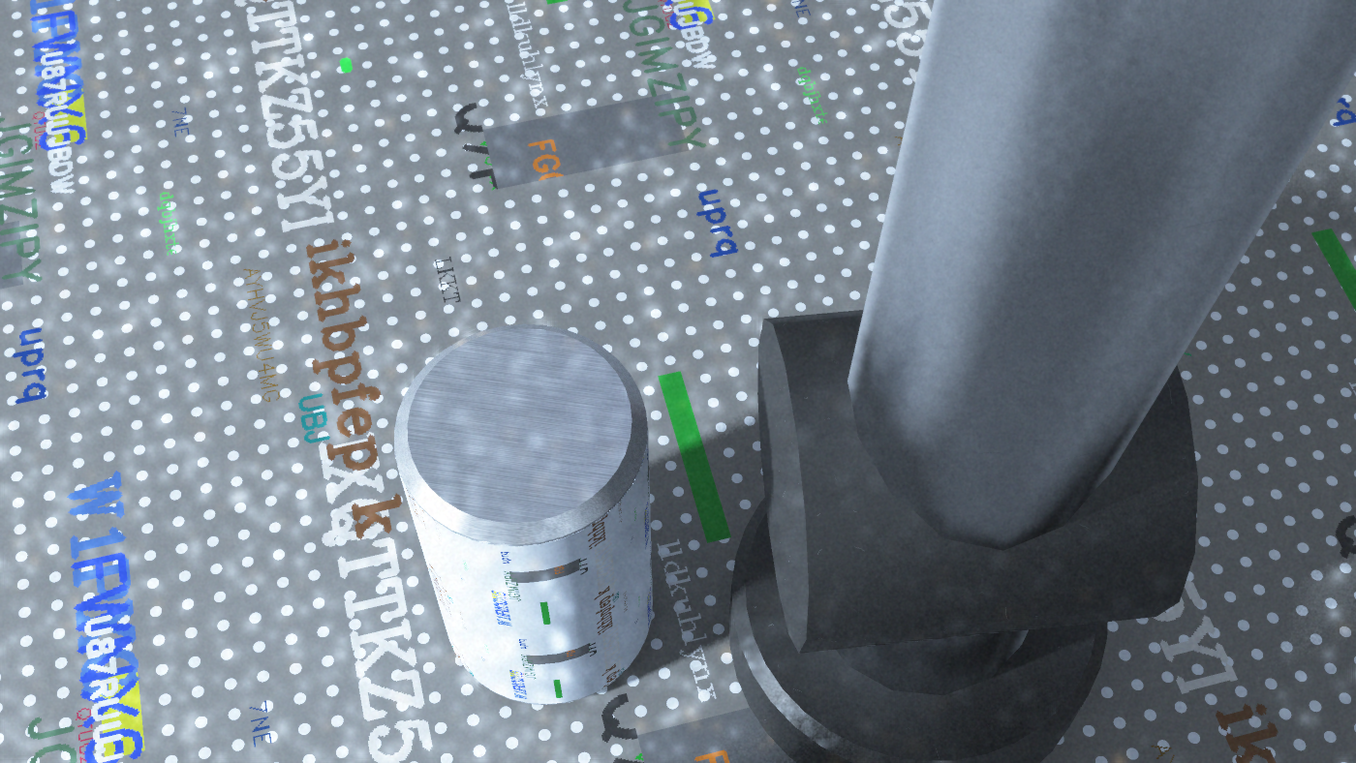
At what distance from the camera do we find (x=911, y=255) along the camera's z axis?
31.0 centimetres

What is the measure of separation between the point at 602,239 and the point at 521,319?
0.045 meters

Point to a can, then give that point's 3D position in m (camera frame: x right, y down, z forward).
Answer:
(532, 507), at (-0.037, 0.032, 0.413)

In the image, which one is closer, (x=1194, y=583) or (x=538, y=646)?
(x=538, y=646)

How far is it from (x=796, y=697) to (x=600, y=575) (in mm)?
76

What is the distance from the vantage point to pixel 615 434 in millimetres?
424

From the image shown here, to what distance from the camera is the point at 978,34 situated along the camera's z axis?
25.0 centimetres

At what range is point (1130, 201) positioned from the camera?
258mm

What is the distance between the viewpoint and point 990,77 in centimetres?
25.3

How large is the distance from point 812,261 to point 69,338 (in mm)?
267

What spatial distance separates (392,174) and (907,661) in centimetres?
28.3

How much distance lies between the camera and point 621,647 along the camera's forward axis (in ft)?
1.629

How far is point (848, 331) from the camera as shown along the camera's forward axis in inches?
16.04

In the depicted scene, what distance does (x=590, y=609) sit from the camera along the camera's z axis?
0.458m

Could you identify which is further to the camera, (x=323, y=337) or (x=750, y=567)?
(x=323, y=337)

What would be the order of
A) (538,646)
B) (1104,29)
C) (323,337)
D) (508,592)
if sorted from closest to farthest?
(1104,29), (508,592), (538,646), (323,337)

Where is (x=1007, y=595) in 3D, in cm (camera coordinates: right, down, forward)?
(8.0, 5.2, 39.9)

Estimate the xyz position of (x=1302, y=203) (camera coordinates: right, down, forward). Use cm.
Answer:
(23.3, -6.6, 61.6)
